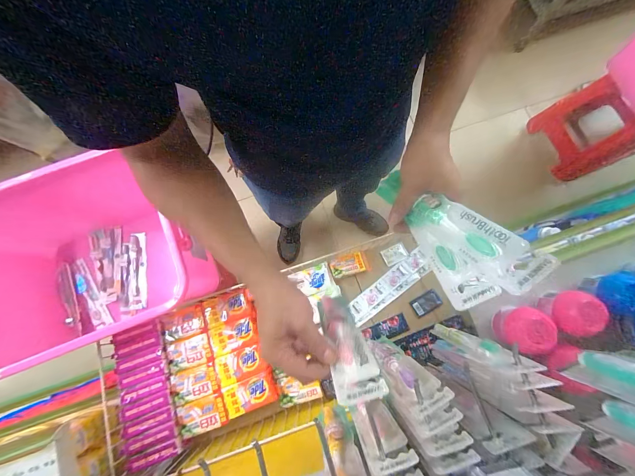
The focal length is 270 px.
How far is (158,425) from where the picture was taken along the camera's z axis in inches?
22.94

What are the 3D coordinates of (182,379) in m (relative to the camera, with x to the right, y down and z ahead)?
(-0.308, 0.324, 0.620)

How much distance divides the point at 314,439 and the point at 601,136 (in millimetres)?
1787

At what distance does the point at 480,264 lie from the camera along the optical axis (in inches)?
10.68

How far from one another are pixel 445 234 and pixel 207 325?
587 mm

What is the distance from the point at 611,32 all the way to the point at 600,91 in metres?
0.255

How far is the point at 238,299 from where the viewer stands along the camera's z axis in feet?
2.202

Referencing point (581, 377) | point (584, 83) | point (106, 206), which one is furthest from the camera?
point (584, 83)

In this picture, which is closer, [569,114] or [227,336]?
[227,336]

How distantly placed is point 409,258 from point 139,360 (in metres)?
0.696

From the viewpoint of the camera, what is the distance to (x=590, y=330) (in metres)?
0.394

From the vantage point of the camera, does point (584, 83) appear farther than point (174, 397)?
Yes

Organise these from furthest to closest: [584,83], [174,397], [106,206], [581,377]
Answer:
[584,83], [106,206], [174,397], [581,377]

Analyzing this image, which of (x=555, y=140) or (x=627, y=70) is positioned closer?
(x=627, y=70)

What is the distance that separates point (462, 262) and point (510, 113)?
1.746m

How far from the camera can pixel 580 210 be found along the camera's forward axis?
140.1cm

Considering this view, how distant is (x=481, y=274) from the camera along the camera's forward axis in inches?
10.57

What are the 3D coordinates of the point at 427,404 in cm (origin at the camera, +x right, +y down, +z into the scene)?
(11.3, 17.1, 27.9)

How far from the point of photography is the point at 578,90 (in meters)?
1.354

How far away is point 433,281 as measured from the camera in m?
0.715

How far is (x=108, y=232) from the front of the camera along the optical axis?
858mm

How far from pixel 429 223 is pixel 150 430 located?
2.288 feet

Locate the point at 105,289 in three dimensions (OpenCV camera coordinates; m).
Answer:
(-0.635, 0.155, 0.812)
